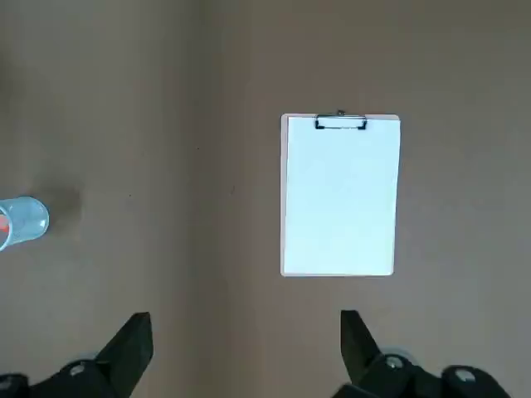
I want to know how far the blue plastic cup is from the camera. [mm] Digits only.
549
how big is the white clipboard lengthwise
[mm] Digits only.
314
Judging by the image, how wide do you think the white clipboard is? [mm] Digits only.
220
